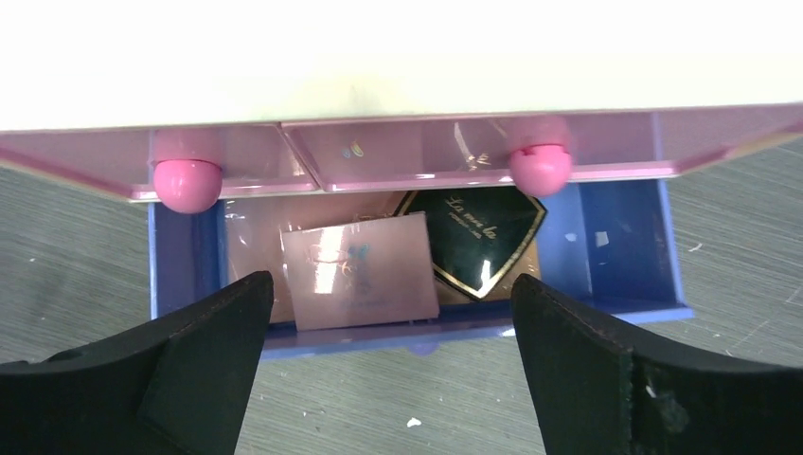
Measured sideways from the fingers, the position of the pink drawers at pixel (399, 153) is 0.4 centimeters right.
The jaws are nearer to one of the black compact at pixel (483, 237) and the pink square compact at pixel (360, 270), namely the pink square compact.
The axial distance from the jaws to the pink drawers is 1.4 centimeters.
